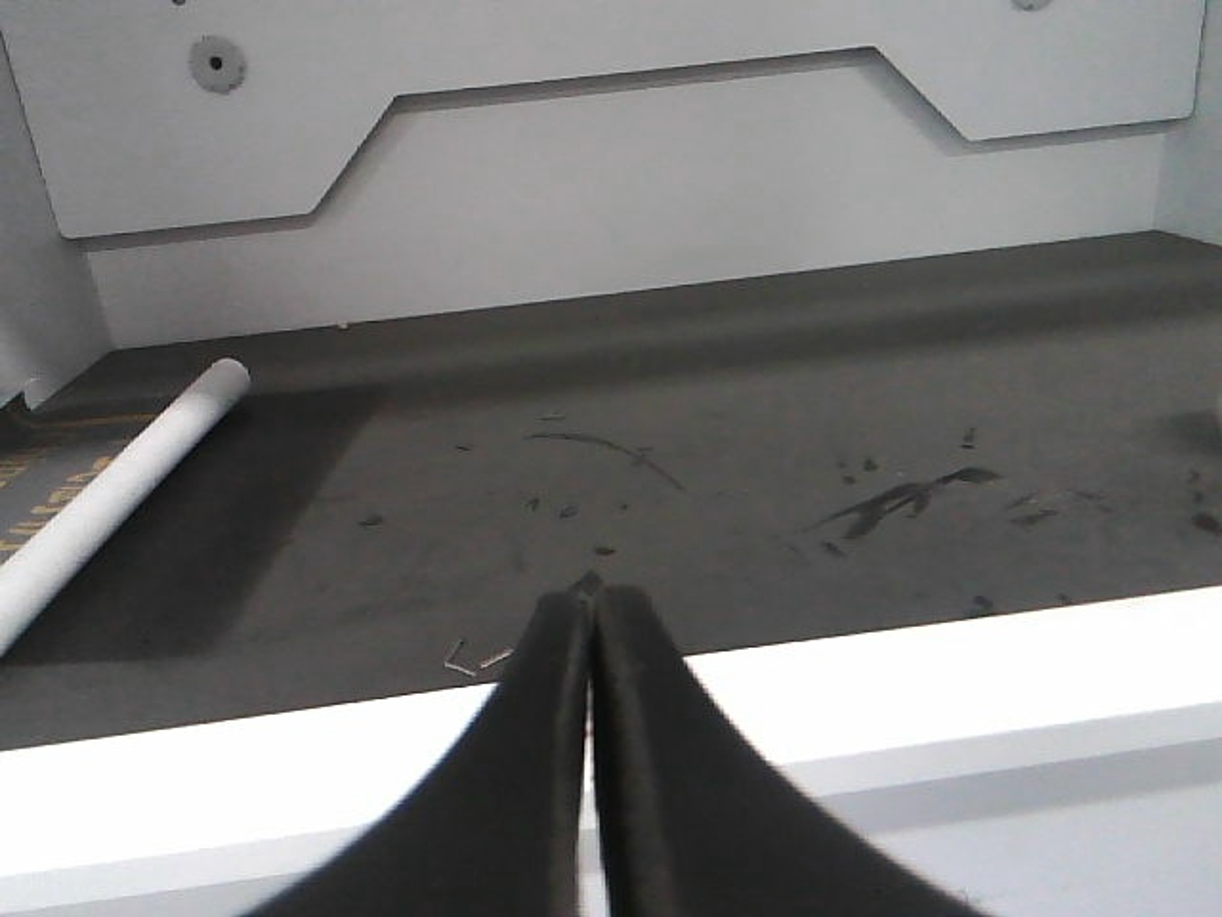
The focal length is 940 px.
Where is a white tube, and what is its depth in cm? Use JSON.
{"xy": [58, 553], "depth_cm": 52.3}
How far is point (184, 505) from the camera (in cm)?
63.5
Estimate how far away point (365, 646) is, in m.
0.461
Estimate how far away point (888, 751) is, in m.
0.350
